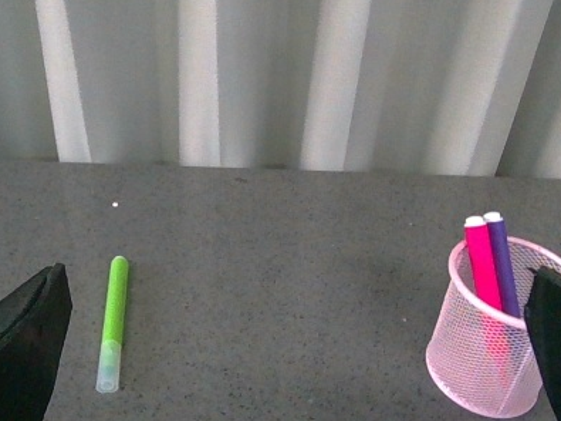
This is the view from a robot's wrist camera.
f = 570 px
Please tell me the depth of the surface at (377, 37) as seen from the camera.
23.1 inches, roughly.

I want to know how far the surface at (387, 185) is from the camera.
26.2 inches or so.

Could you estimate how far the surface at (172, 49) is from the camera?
24.0 inches.

